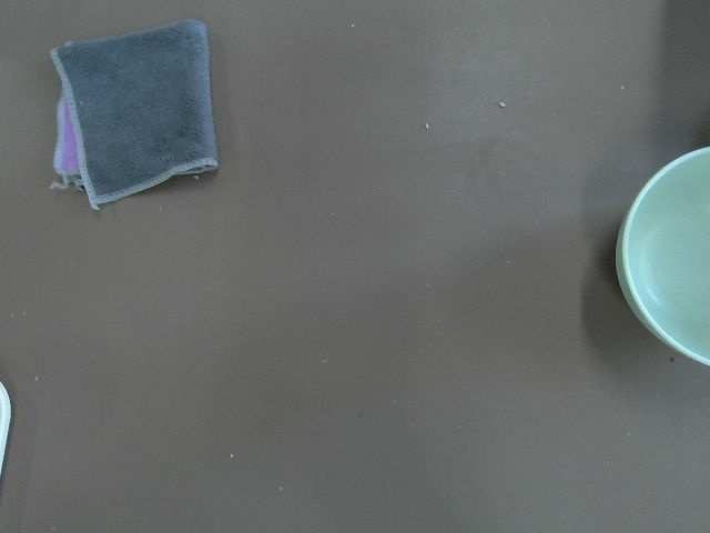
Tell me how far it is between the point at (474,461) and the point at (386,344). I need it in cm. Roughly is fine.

10 cm.

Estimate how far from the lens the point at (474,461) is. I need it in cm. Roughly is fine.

35 cm.

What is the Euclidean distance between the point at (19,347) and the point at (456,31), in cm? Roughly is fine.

41 cm.

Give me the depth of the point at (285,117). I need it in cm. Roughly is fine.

40 cm.

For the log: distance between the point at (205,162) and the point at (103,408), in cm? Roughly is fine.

20 cm.

